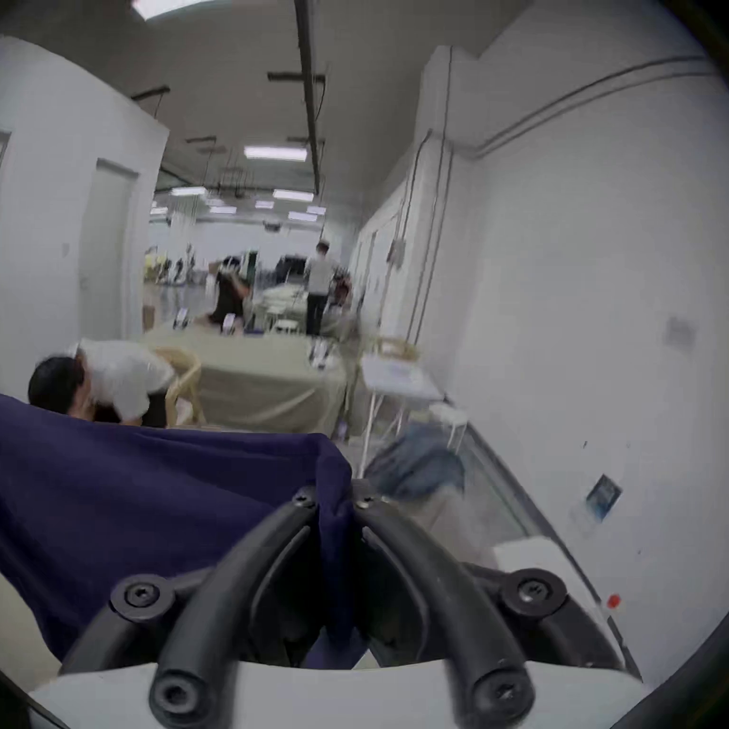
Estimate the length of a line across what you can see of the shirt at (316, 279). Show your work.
Real size ≈ 72.3 cm
Opposite edges: (311, 294), (325, 256)
Apparent size = √((325 − 311)² + (294 − 256)²) = 40 px
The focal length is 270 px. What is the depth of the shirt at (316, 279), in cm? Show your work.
Distance = focal length × real size / apparent size = 270 × 72.3 / 40 = 488.0 cm
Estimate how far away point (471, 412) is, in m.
2.461
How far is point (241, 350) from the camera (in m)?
2.186
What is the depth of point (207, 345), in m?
2.166
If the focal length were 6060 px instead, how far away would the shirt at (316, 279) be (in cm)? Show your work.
Distance = focal length × real size / apparent size = 6060 × 72.3 / 40 = 10953.5 cm
